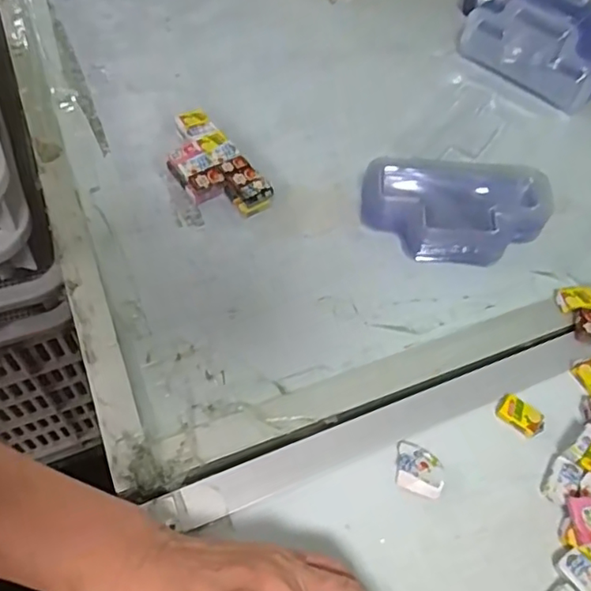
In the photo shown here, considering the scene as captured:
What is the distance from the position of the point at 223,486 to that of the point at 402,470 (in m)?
0.109

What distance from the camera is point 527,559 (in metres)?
0.339

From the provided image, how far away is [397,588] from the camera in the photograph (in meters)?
0.326

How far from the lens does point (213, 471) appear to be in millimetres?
360

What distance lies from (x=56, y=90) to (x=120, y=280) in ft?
0.829

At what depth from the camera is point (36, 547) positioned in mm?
271

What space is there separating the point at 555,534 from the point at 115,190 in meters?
0.405

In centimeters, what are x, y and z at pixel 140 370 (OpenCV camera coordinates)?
(-10.4, 5.0, 39.3)

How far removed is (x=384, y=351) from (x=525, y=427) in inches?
4.06

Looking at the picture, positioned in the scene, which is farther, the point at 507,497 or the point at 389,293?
the point at 389,293

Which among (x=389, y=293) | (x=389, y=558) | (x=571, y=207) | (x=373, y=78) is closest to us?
(x=389, y=558)

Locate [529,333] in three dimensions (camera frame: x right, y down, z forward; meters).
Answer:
(0.170, 0.028, 0.425)

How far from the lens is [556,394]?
1.298ft

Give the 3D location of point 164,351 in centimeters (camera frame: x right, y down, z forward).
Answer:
(-9.0, 3.8, 40.3)

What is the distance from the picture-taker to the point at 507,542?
0.343 m

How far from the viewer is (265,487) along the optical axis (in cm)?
35.3

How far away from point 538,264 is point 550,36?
0.754 ft

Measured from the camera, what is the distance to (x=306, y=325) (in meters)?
0.420

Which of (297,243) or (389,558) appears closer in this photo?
(389,558)

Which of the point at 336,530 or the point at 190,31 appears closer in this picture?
the point at 336,530

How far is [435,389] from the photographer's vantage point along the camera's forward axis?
0.396m

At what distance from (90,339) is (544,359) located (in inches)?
12.46

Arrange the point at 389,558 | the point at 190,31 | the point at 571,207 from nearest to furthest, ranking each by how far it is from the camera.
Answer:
the point at 389,558, the point at 571,207, the point at 190,31
